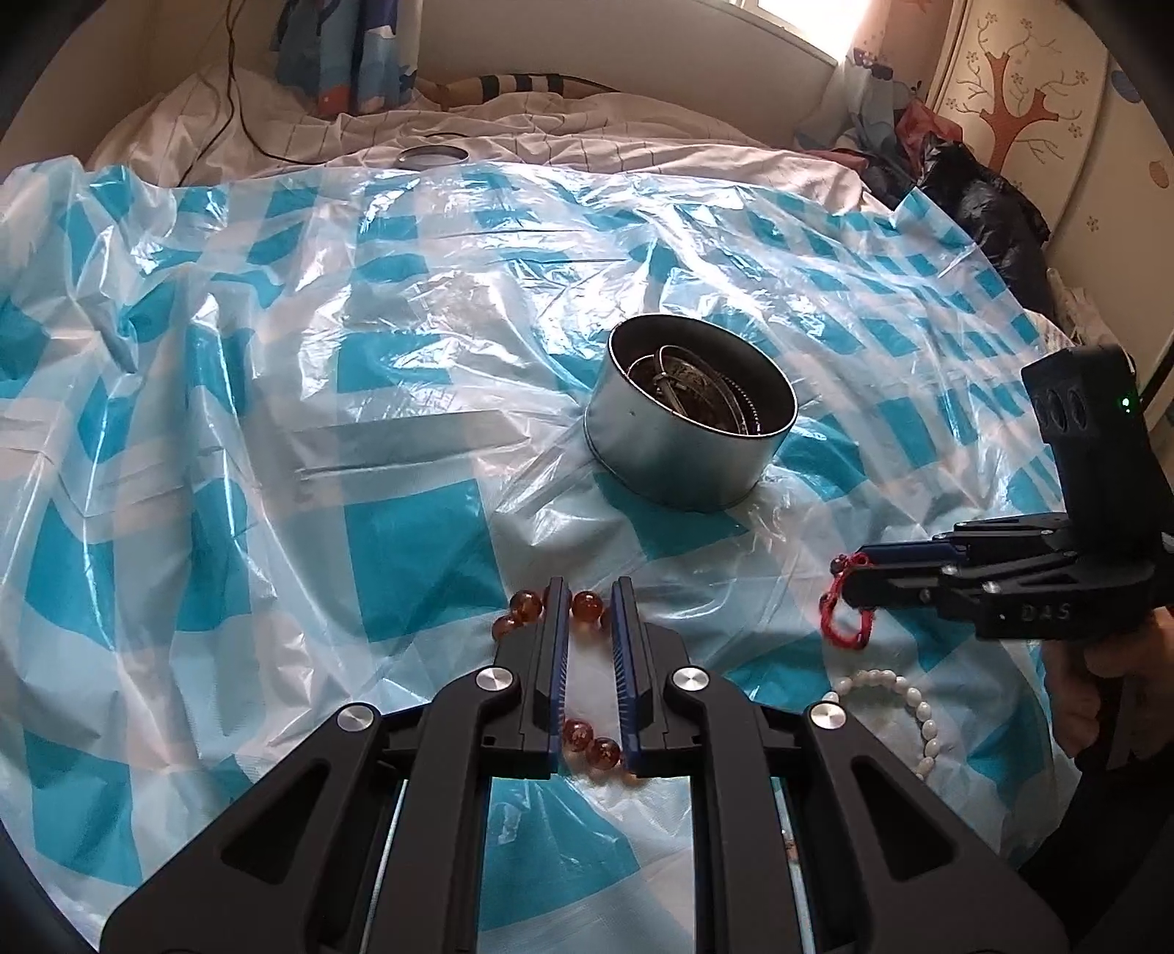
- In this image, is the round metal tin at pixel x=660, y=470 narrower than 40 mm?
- No
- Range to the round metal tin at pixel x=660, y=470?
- Approx. 192 mm
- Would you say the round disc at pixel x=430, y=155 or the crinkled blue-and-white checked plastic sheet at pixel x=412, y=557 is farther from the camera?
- The round disc
